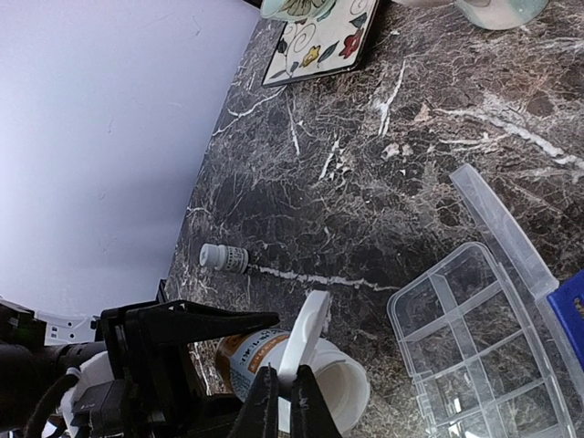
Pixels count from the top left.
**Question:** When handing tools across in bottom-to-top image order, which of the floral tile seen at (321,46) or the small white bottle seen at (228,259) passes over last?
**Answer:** the floral tile

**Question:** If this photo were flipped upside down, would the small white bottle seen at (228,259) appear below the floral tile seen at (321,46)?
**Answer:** no

